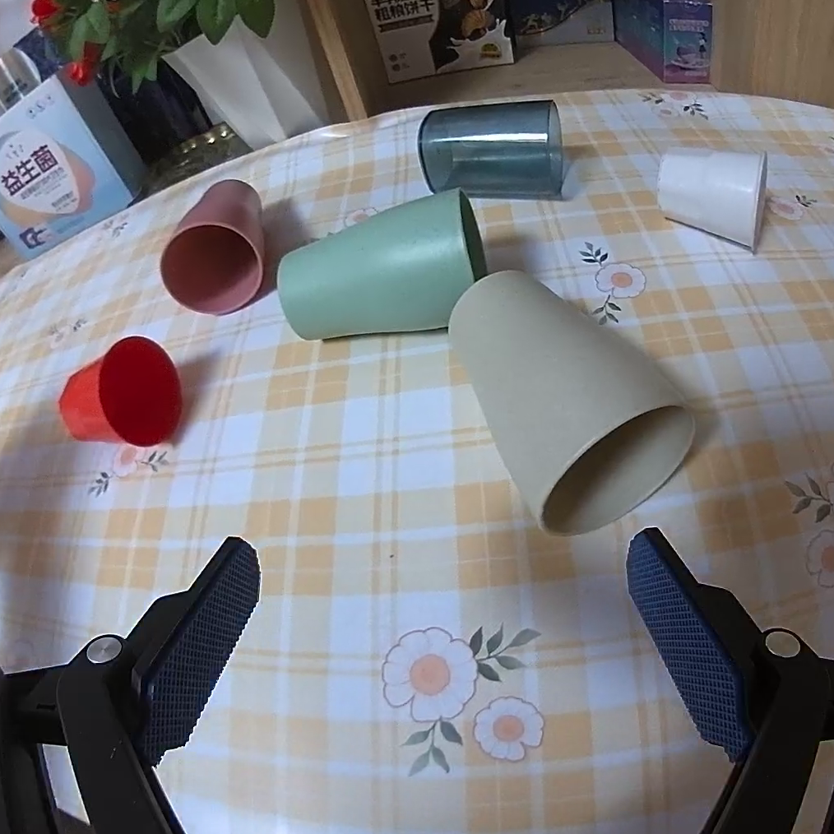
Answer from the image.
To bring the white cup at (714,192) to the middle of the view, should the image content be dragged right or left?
left
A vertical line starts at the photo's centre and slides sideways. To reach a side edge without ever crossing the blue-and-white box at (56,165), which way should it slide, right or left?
right
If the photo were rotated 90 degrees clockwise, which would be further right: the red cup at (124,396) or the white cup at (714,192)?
the white cup
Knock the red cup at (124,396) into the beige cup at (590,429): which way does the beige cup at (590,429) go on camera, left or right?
right
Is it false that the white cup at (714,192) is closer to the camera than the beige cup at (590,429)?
yes
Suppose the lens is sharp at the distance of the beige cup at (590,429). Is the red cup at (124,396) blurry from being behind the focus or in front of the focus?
behind the focus
